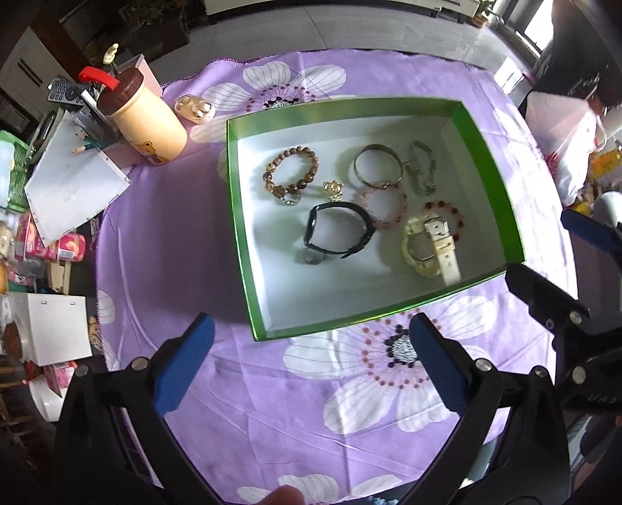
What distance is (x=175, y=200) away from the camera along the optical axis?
263 millimetres

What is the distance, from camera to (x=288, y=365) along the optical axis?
229 millimetres

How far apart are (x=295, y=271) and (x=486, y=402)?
8.40 inches

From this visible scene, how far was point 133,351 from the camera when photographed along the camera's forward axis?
22.7 centimetres

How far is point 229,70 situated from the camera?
30.3 cm

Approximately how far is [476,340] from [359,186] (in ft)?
0.799

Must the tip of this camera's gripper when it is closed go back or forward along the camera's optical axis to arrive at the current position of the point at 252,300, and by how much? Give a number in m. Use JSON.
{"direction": "forward", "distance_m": 0.052}

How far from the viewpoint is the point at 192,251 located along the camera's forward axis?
25.1 cm

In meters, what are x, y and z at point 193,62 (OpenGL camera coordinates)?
(-0.643, 1.008, -0.895)

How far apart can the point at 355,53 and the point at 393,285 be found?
0.387m

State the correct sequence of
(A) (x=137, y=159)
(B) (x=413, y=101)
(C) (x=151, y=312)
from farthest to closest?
(A) (x=137, y=159), (C) (x=151, y=312), (B) (x=413, y=101)

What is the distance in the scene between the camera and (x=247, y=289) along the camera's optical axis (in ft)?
0.583

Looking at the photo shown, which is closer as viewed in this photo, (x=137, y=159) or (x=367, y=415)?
(x=367, y=415)

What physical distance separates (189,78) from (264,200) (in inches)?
11.68

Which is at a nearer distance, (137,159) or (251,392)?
(251,392)

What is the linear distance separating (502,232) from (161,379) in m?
0.311

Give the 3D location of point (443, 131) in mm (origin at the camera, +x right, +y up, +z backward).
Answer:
(184, 160, -267)

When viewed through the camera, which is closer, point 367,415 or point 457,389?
point 457,389

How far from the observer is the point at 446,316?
0.237 meters

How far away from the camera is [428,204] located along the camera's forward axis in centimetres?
25.6

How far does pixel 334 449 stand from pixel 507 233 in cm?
32.0

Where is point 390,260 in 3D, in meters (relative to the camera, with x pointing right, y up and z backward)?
(0.086, -0.015, -0.248)

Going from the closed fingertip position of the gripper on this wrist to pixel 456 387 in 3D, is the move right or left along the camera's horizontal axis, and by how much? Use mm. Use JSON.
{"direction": "right", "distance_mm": 52}

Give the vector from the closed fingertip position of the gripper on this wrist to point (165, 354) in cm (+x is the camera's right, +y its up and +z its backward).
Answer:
(-5.6, -0.7, 5.7)

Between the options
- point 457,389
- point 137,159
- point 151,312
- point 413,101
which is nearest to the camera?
point 457,389

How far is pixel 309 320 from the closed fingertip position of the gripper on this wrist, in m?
0.114

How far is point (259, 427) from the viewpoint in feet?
0.700
